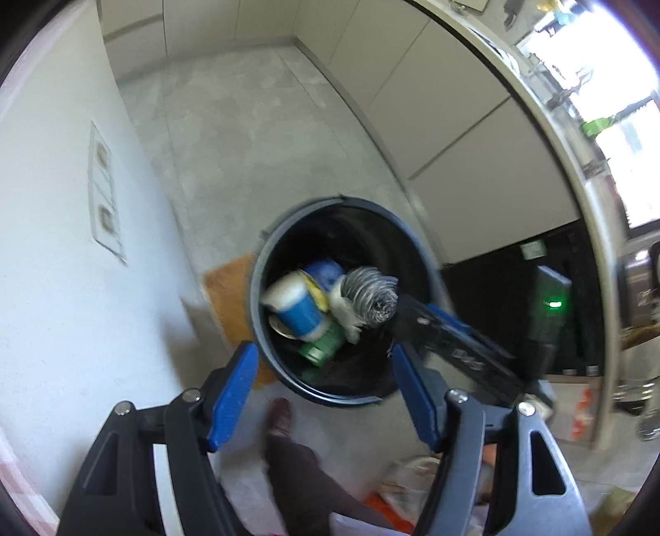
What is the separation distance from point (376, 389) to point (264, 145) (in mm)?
1087

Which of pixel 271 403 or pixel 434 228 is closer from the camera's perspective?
pixel 271 403

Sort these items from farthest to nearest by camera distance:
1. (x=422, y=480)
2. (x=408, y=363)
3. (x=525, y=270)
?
(x=422, y=480) → (x=525, y=270) → (x=408, y=363)

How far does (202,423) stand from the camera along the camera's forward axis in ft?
0.21

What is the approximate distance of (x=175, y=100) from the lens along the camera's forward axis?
0.90m

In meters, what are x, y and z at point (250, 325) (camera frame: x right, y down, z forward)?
(-0.068, 0.043, 0.232)

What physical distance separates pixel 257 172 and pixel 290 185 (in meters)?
0.15

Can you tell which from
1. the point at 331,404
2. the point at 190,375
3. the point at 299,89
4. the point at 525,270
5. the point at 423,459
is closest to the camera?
the point at 331,404

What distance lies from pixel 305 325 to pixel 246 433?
730mm

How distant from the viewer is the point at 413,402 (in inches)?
3.26

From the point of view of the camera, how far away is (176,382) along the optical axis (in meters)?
0.26

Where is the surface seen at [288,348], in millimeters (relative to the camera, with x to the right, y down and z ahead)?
(-52, 107, 391)

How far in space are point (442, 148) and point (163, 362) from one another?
108.5 centimetres

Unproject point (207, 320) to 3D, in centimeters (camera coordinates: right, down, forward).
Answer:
(-34.8, 12.1, 70.7)

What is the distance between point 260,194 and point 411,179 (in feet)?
2.29

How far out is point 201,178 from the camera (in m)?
0.90

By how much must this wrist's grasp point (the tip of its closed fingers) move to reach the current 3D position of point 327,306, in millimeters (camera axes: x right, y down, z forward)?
(10, 5, 263)

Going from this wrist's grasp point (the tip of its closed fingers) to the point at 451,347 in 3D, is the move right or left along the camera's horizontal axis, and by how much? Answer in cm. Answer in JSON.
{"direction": "right", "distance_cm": 8.7}

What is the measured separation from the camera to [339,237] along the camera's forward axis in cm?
36.2

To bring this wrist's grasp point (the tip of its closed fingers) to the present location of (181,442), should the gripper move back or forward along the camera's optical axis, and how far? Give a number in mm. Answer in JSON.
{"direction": "back", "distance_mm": 79}

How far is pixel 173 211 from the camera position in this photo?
844mm

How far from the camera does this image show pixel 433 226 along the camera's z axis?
3.570 ft

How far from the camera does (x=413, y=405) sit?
82mm

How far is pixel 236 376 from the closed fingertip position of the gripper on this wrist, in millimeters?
52

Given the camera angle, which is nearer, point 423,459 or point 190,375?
point 190,375

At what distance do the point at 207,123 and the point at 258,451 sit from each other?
1450 mm

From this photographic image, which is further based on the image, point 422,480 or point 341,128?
point 341,128
